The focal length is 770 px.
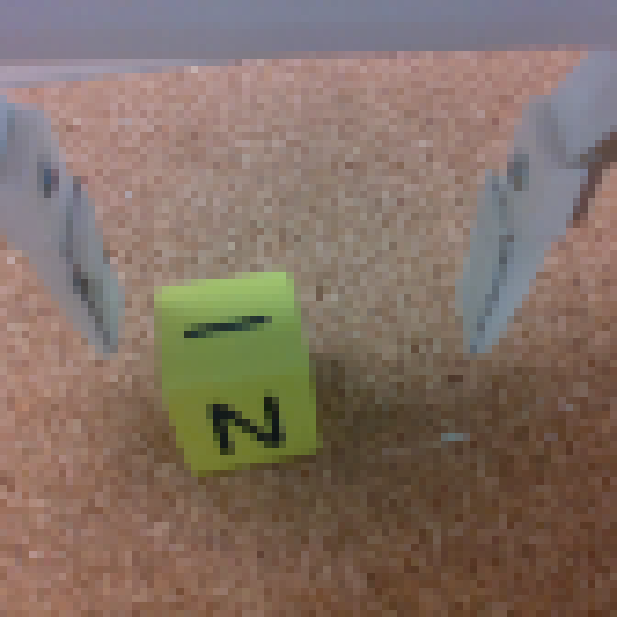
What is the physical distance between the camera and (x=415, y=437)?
201 mm

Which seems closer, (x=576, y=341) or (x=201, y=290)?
(x=201, y=290)

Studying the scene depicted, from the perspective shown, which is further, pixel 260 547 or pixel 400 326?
pixel 400 326

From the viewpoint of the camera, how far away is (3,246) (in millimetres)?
266

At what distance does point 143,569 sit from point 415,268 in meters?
0.120

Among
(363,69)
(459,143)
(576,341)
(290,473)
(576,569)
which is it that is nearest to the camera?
(576,569)

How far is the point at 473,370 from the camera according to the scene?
0.214 metres

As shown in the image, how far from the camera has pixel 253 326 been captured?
182mm

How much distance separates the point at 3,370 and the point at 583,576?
164mm

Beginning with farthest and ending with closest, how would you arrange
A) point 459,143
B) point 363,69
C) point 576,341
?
point 363,69, point 459,143, point 576,341

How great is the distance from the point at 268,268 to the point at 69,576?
0.358ft

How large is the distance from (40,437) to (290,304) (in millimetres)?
80

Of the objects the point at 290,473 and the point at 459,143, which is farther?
the point at 459,143

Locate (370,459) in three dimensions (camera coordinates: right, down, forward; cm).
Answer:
(1.4, 3.8, 19.7)

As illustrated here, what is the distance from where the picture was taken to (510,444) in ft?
0.647

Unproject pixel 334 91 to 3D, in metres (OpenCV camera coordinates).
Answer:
(0.007, -0.089, 0.317)

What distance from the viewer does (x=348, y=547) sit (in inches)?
7.15

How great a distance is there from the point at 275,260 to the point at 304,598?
0.367ft

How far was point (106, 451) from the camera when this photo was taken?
0.671 ft

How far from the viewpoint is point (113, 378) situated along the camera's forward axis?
22.1 centimetres

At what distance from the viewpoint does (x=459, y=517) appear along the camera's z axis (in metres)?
0.185

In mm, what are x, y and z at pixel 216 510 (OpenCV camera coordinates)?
(-24, 50, 191)
